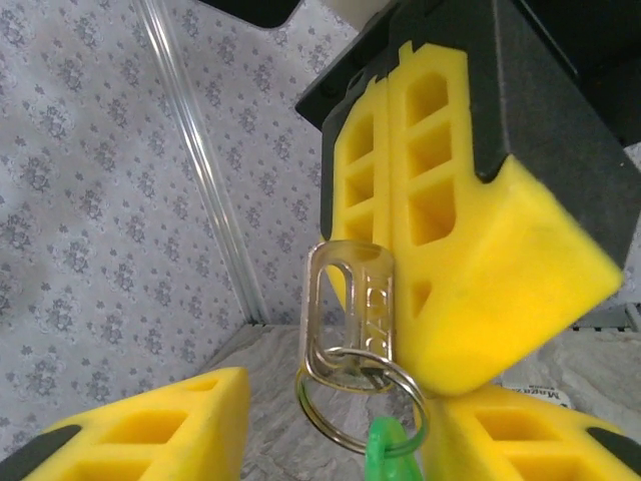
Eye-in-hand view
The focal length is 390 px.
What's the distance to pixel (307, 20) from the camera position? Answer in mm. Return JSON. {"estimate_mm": 651}
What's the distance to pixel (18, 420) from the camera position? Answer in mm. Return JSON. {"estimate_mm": 507}
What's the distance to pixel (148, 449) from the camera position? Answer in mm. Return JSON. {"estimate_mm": 58}
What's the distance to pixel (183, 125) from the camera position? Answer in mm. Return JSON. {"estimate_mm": 795}
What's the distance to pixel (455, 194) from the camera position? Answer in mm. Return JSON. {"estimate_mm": 64}
